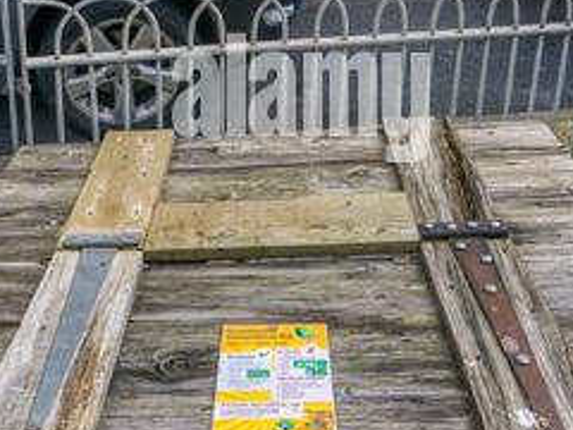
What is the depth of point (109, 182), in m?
2.432
